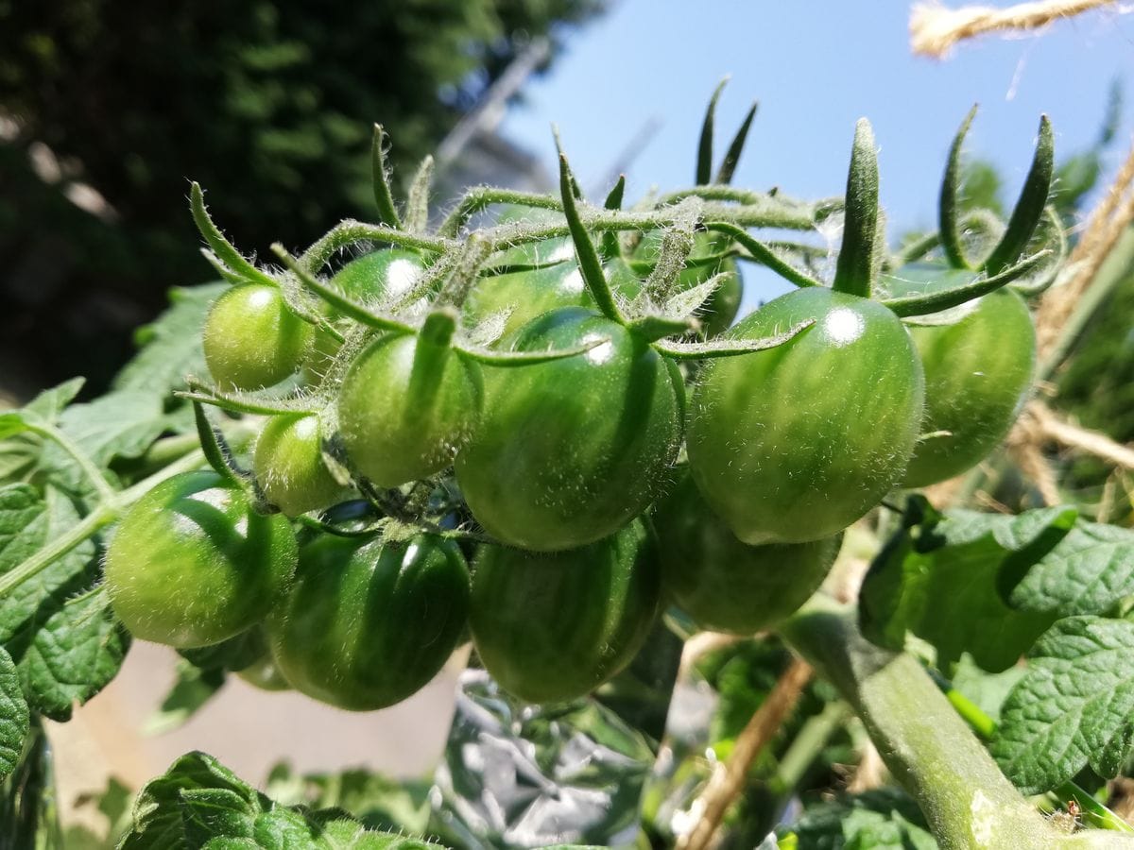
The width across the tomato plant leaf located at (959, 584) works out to 3.3 centimeters.
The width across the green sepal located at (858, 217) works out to 0.3 centimeters.
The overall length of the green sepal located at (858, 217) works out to 1.8 centimeters.
